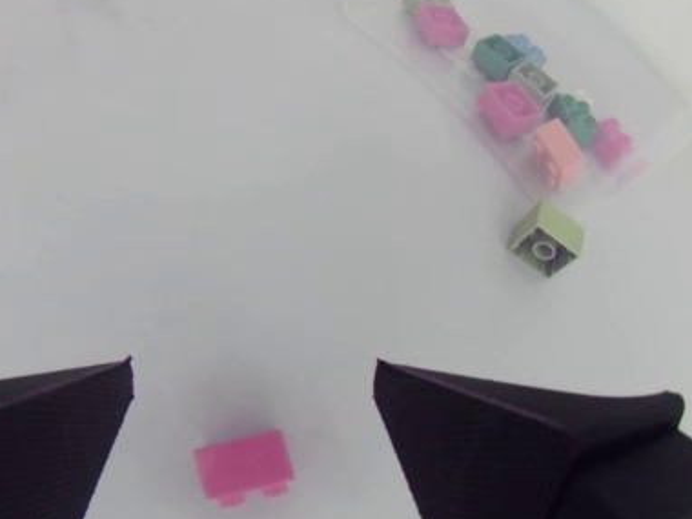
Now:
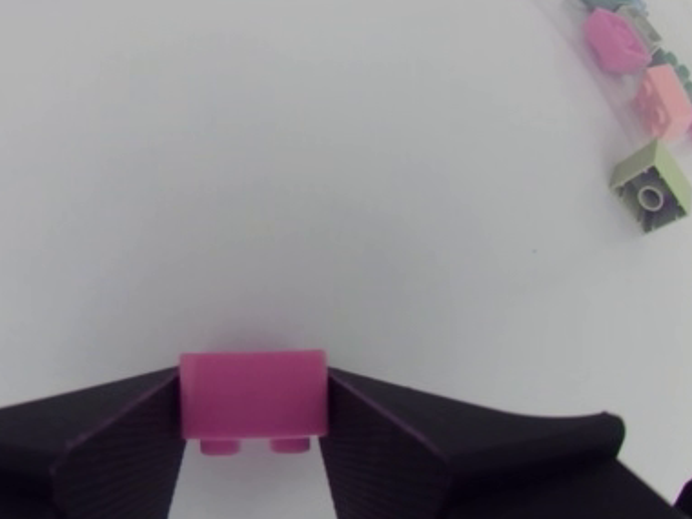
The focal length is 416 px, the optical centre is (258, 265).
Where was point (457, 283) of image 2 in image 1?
[376, 360]
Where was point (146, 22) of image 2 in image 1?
[113, 192]
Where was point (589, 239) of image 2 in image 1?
[491, 295]
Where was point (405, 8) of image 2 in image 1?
[313, 138]
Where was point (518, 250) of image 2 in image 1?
[424, 323]
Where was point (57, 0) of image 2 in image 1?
[36, 173]
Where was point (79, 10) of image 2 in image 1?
[57, 182]
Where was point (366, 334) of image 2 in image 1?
[311, 410]
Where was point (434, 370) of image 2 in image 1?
[367, 427]
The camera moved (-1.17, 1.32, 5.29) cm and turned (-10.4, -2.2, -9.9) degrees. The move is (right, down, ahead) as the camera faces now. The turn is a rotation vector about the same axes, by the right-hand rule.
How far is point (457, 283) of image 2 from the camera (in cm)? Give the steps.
Match in image 1: (376, 360)
Lens distortion: too large to triangulate
Depth ≈ 12.3 cm
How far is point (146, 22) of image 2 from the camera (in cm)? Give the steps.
Match in image 1: (113, 192)
Lens distortion: too large to triangulate
Depth ≈ 14.5 cm
